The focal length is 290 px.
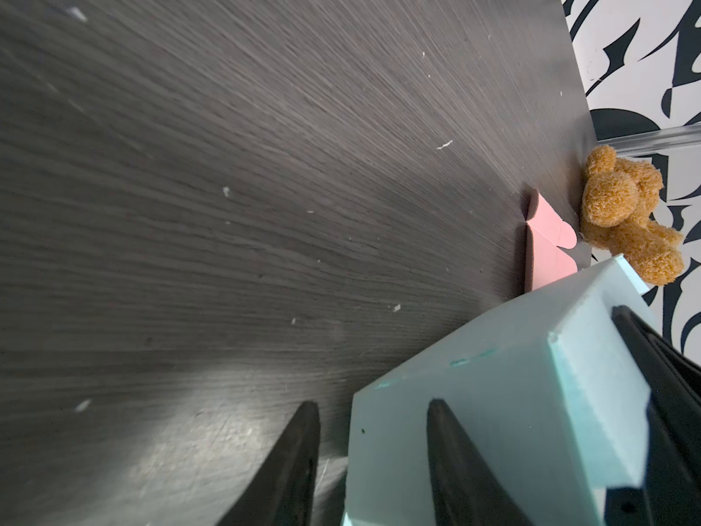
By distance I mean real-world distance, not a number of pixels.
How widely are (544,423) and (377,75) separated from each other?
0.540 ft

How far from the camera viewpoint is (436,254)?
210 millimetres

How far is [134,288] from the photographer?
9.7cm

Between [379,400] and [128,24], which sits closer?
[128,24]

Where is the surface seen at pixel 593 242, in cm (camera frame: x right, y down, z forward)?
(47.0, -3.8, 53.4)

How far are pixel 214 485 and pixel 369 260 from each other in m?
0.111

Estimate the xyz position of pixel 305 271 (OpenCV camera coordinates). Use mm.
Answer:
(-20, 3, 137)

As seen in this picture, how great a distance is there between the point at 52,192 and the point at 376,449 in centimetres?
14.2

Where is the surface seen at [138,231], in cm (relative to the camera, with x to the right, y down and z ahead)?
(-6.6, -1.0, 9.6)

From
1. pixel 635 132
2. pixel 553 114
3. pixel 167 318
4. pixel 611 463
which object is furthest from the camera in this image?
pixel 635 132

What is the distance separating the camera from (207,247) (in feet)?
0.360

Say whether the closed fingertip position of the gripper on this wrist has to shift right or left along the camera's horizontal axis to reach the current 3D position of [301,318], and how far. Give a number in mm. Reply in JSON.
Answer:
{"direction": "left", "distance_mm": 28}

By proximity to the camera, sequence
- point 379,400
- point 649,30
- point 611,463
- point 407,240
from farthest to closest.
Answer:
1. point 649,30
2. point 407,240
3. point 379,400
4. point 611,463

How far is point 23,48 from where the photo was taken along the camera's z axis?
0.078 m

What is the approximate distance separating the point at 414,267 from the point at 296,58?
5.00 inches

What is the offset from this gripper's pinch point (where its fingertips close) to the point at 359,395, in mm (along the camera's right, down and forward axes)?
(-1, 17, 59)

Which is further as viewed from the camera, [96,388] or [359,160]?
[359,160]

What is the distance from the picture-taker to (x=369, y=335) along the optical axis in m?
0.168

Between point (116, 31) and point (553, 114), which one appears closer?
point (116, 31)

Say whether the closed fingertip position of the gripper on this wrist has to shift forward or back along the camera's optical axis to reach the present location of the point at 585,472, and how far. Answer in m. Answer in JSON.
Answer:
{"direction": "back", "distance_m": 0.022}

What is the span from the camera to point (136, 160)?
0.310 feet

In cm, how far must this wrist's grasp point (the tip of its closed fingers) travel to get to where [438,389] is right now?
3.3

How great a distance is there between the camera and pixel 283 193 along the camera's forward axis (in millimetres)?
128

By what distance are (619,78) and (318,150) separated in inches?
28.95

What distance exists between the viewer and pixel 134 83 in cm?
9.3

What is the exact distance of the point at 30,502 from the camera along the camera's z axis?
0.087 metres
